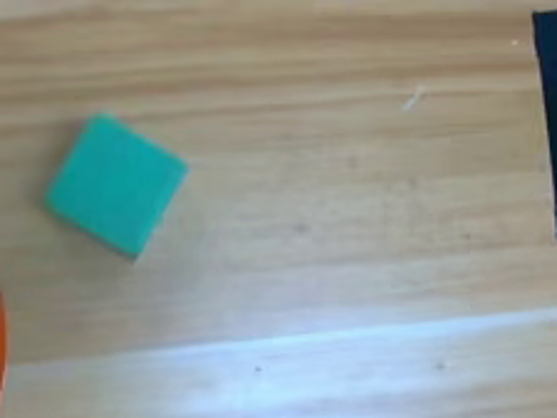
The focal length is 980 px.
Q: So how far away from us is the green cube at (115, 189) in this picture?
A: 35.7cm
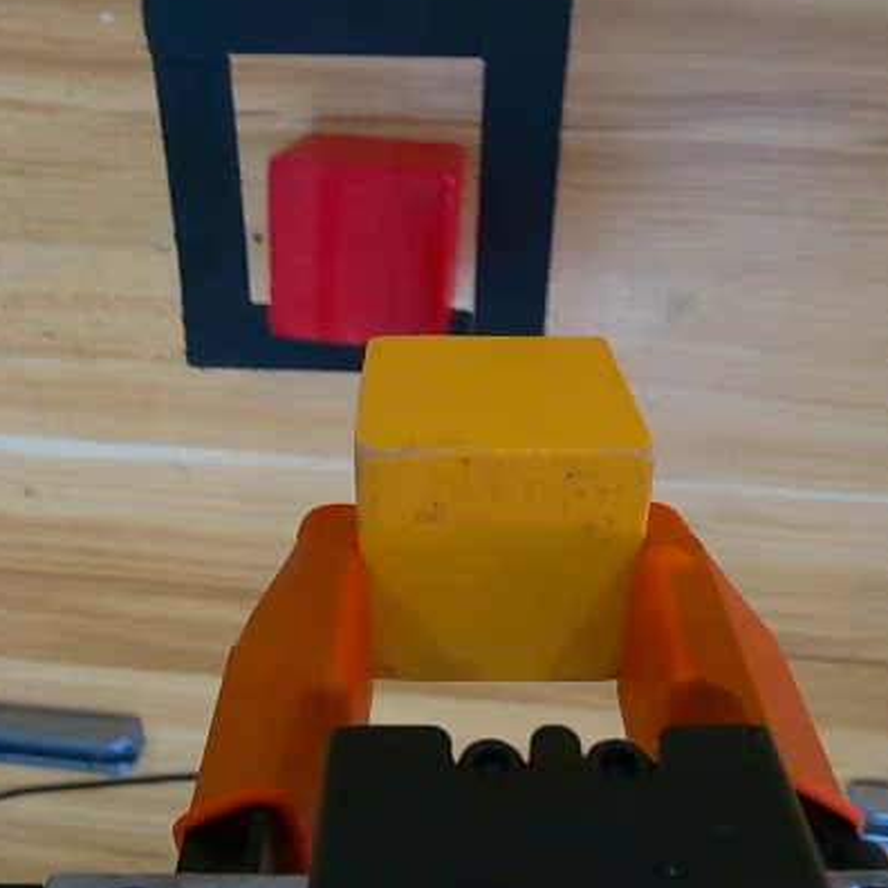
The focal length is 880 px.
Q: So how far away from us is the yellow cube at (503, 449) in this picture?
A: 12.0cm
